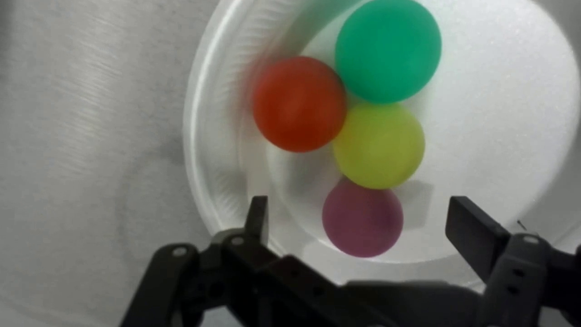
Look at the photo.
- Can you estimate how wide the yellow ball at <380, 150> actually is? (Unit: millimeters) Tell me briefly.
- 37 mm, roughly.
- Can you estimate how wide the red-orange ball at <299, 105> actually is? (Unit: millimeters) Tell me briefly.
- 36 mm, roughly.
- Find which of the purple ball at <363, 223> and the green ball at <388, 50> lies farther from the camera. Tell me briefly.
- The more distant is the purple ball.
